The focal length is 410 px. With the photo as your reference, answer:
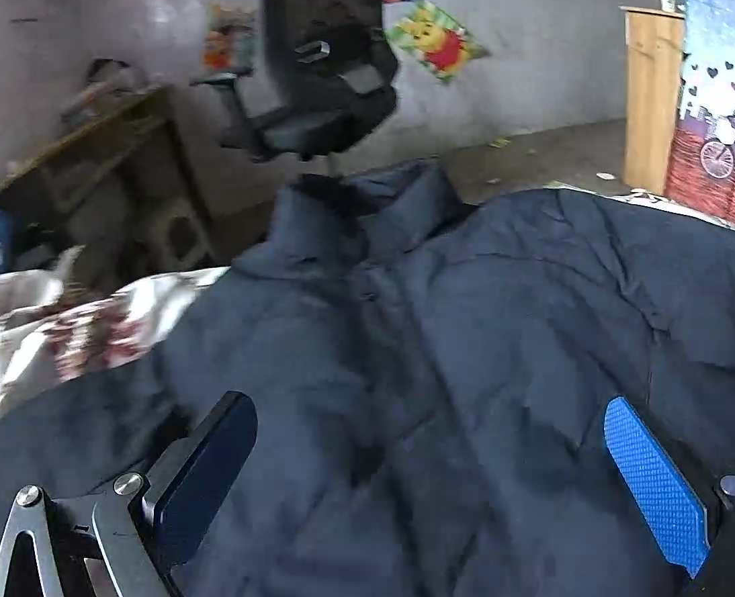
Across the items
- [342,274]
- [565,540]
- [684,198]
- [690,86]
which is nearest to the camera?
[565,540]

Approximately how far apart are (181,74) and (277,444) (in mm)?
1734

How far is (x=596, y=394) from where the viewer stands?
0.223 meters

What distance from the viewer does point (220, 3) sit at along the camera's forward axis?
1289 millimetres

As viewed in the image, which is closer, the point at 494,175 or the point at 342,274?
the point at 342,274

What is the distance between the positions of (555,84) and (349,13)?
1.373 meters

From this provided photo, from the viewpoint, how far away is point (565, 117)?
6.038 ft

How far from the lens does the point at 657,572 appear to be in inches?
5.17

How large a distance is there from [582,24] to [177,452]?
229.4cm

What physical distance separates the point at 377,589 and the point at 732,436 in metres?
0.224

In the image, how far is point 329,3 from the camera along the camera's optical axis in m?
0.795

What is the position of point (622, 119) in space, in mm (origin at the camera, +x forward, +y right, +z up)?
(1827, 1403, 1003)

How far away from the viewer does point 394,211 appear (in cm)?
42.8

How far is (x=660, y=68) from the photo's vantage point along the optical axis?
913 mm

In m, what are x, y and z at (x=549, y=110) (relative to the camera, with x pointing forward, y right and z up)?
(1.809, 0.911, 0.968)

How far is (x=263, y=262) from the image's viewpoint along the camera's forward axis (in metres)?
0.397

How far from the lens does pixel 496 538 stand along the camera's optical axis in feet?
0.588

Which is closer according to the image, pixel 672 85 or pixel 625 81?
pixel 672 85

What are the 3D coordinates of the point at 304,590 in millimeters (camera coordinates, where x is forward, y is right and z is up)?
(167, -37, -145)

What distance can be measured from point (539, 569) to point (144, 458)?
25.6 cm

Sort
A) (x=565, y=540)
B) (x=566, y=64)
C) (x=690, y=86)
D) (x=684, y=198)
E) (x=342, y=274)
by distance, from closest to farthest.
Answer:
(x=565, y=540)
(x=342, y=274)
(x=690, y=86)
(x=684, y=198)
(x=566, y=64)

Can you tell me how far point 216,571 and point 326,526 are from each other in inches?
2.91

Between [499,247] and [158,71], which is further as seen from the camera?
[158,71]
